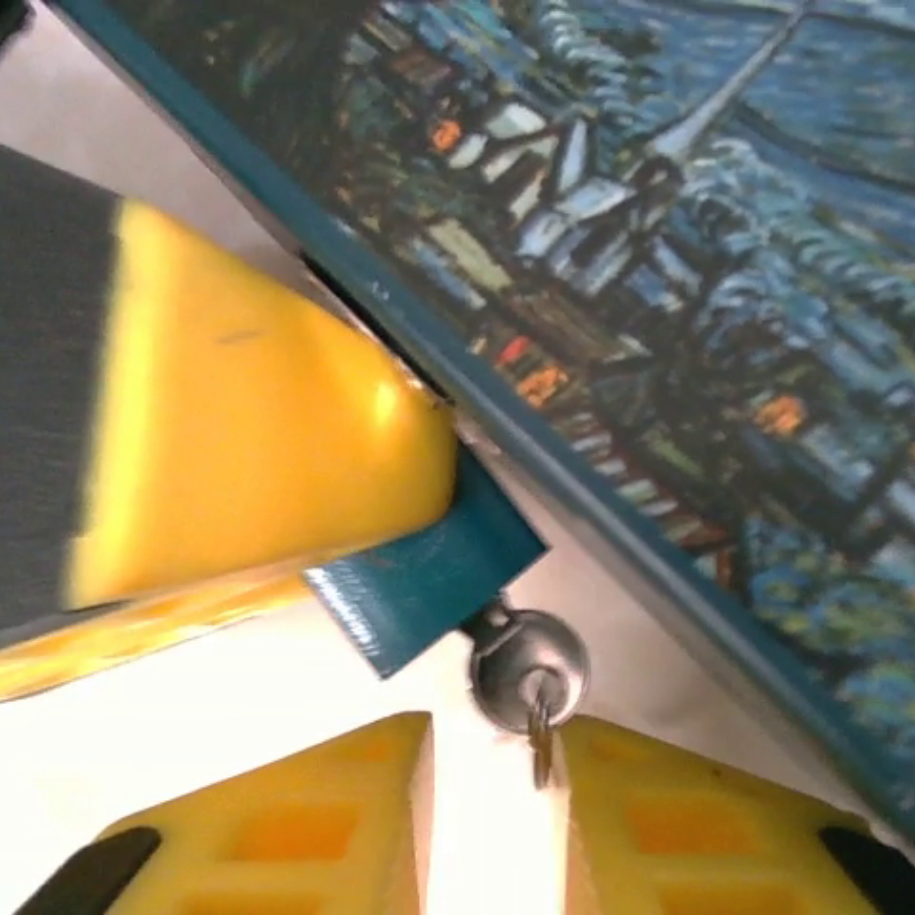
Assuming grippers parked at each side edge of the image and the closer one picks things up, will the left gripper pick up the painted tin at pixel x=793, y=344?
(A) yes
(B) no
B
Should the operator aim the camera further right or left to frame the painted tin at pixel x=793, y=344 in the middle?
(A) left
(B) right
B
